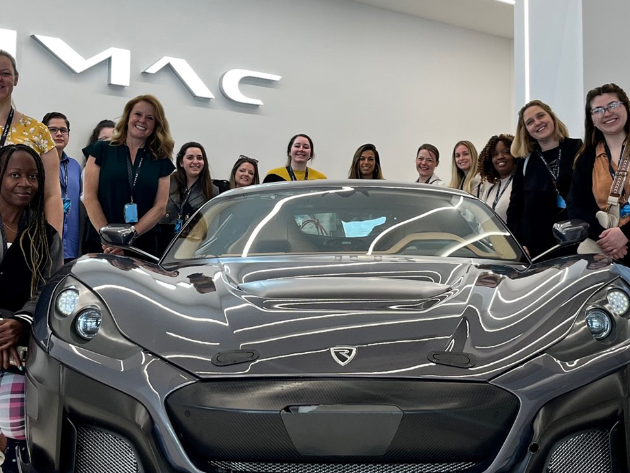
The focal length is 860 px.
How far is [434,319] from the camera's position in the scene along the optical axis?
7.15 feet

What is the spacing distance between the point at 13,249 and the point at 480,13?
672cm

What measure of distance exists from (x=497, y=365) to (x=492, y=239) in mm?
1146

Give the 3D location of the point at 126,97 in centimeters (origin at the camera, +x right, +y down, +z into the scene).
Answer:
(-149, -110, 680)

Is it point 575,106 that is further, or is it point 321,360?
point 575,106

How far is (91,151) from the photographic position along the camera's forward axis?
16.0 feet

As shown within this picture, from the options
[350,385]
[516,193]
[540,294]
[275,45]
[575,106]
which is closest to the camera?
[350,385]

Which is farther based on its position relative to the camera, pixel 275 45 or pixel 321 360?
pixel 275 45

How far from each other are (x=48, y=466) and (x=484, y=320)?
1.16 metres

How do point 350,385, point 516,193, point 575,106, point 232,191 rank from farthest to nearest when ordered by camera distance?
point 575,106
point 516,193
point 232,191
point 350,385

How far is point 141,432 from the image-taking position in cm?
201

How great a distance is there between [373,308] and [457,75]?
733 cm

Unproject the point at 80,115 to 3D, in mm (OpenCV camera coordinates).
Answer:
(-1786, -925, 6579)

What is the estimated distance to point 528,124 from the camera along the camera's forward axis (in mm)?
4321

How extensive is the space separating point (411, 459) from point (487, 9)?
7248 mm

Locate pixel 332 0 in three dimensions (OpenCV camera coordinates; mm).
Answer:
(169, -2245, 8153)

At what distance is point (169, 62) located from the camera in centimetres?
701

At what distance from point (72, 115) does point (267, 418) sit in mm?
5075

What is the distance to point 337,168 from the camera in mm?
8229

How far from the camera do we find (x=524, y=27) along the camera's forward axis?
6.76 m

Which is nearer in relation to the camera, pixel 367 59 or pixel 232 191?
pixel 232 191

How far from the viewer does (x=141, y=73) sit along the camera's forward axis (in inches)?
270

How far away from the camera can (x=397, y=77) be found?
8644mm
